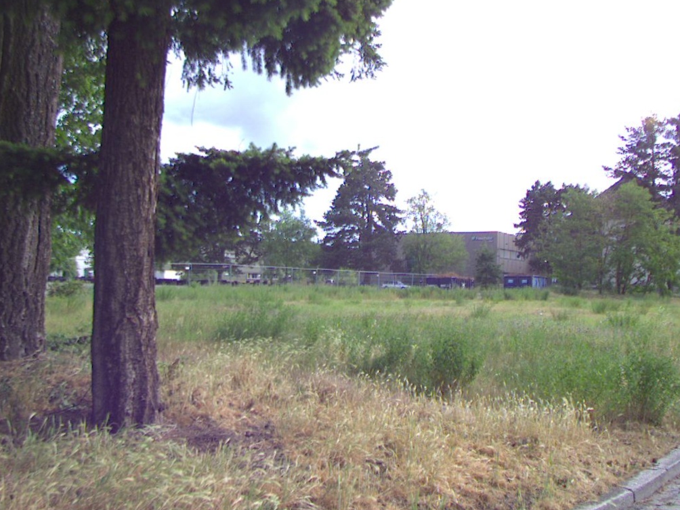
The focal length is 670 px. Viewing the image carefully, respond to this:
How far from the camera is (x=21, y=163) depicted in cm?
519

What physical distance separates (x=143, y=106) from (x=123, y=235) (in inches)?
33.4

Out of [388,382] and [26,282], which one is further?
[388,382]

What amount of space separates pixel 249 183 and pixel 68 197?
153cm

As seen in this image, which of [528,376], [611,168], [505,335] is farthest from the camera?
[611,168]

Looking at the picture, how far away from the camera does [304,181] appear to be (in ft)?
18.3

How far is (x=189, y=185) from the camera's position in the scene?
5263 mm

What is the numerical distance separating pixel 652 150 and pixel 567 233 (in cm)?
2339

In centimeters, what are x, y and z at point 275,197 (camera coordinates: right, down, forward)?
(-55, -46, 565)

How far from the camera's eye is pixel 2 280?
20.3 feet

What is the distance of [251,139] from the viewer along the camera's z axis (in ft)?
18.0

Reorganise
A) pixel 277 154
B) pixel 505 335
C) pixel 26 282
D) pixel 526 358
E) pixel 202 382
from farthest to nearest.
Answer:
pixel 505 335, pixel 526 358, pixel 26 282, pixel 202 382, pixel 277 154

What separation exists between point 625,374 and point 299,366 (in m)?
3.97

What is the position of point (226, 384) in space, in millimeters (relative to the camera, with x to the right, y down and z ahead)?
(-1119, 1224, 6502)

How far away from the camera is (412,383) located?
28.1 feet

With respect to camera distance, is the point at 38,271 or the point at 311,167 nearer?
the point at 311,167

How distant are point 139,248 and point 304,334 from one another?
5801mm

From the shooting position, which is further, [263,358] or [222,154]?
[263,358]

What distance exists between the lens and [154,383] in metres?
5.73

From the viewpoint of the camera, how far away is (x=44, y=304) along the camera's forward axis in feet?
22.2

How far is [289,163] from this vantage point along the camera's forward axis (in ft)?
18.2

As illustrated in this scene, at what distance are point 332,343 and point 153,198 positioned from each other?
4838mm

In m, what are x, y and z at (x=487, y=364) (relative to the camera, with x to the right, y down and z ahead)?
(2.24, 1.60, 10.35)
